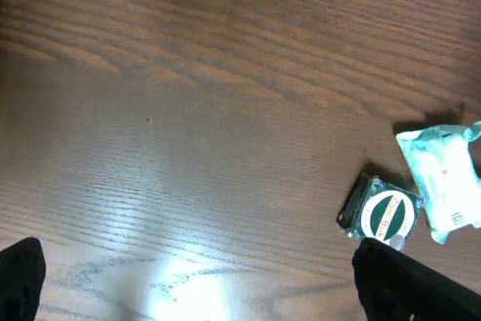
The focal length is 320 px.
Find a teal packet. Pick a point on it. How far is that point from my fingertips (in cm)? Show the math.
Where the fingertips would meet: at (193, 257), depth ≈ 9.5 cm
Teal packet: at (463, 198), depth ≈ 30.7 cm
Forward = object depth − fingertip depth = 30.7 − 9.5 = 21.2 cm
Right of the fingertips ≈ 26.1 cm
Down from the fingertips ≈ 1.9 cm
Distance = √(forward² + right² + down²) = √(21.2² + 26.1² + 1.9²) = 33.7 cm
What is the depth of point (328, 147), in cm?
32.6
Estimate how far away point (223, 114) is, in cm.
31.5
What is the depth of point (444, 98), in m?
0.325
